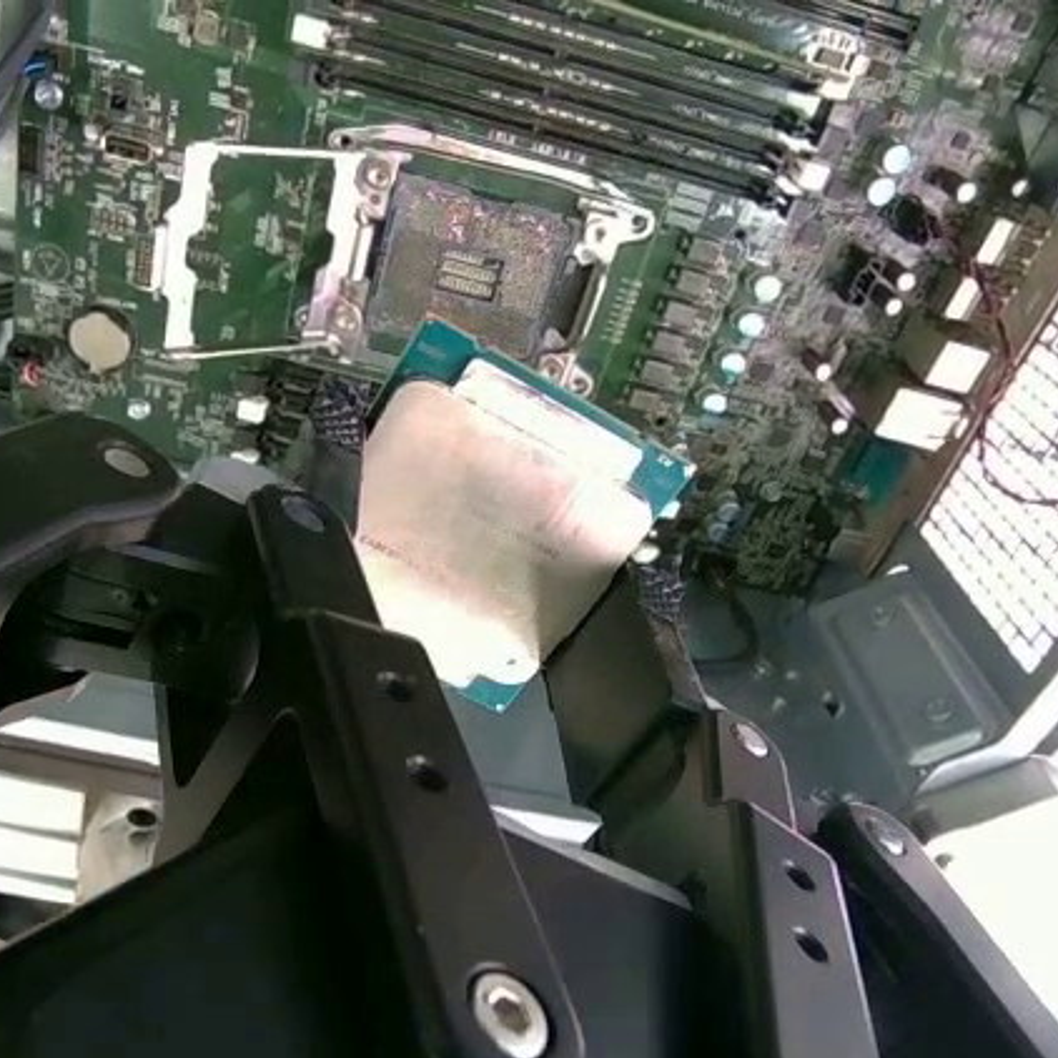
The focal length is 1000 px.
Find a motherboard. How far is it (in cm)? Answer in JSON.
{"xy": [675, 201], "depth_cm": 30.3}
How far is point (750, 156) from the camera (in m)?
0.293
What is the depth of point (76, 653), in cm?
10.6
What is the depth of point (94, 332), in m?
0.326
